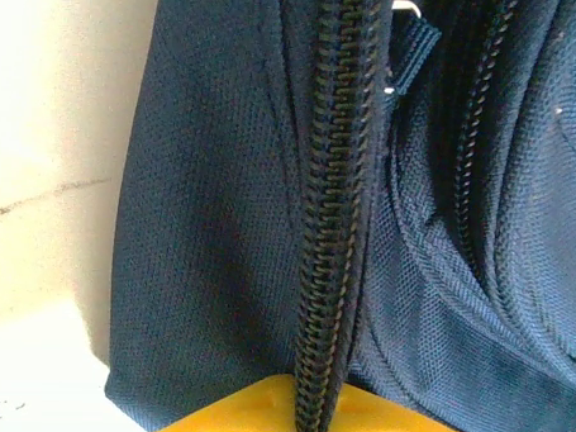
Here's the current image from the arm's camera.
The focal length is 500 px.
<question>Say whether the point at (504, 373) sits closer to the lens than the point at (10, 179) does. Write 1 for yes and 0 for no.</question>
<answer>0</answer>
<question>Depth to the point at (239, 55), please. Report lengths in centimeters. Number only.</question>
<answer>7.9</answer>
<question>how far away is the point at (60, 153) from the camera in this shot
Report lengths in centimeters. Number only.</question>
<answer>8.7</answer>
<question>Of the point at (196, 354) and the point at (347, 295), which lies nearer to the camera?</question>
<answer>point at (347, 295)</answer>
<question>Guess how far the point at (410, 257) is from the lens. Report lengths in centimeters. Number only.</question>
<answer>10.3</answer>
